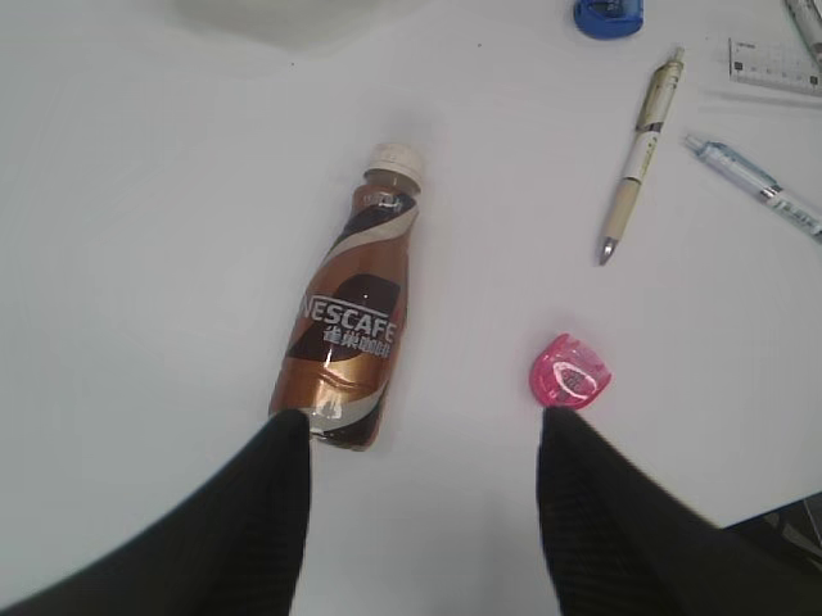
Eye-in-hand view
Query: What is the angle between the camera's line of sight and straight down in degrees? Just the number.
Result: 9
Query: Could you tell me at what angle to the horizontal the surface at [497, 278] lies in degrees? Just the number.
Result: 0
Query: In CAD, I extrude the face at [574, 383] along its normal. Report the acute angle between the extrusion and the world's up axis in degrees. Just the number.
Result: 6
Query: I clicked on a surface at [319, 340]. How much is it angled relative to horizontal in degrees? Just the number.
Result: 18
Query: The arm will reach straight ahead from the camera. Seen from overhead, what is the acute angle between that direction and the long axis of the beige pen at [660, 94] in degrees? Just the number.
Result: 20
